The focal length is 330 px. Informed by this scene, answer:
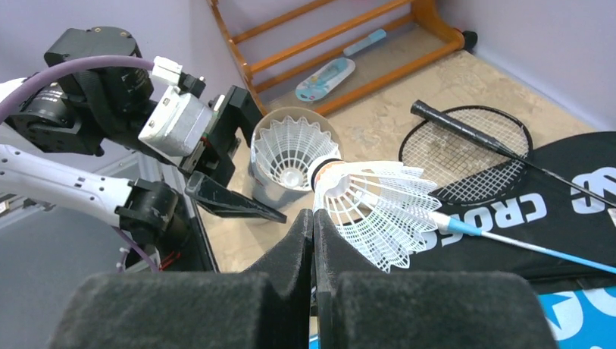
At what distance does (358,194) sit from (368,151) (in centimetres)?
48.1

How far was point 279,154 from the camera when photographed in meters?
0.250

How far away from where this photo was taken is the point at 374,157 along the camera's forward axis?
2.100 ft

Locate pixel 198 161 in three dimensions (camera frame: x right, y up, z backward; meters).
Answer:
(-0.103, 0.012, -0.314)

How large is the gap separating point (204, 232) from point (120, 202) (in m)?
0.171

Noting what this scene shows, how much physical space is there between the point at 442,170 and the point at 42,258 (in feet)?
2.602

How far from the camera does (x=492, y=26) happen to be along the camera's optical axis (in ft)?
2.285

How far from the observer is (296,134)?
25.1 centimetres

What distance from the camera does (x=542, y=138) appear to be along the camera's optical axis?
0.583 meters

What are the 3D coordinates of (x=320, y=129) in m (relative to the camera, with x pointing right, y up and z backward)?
(0.009, 0.034, -0.252)

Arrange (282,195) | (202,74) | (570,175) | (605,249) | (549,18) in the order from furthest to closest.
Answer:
1. (202,74)
2. (549,18)
3. (570,175)
4. (605,249)
5. (282,195)

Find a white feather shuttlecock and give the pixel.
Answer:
[369,209]

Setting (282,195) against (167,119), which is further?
(282,195)

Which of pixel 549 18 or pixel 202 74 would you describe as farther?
pixel 202 74

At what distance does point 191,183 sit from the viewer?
0.920 feet

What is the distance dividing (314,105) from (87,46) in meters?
0.513

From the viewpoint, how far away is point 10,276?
2.138 ft

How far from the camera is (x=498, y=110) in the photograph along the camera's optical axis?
609 millimetres
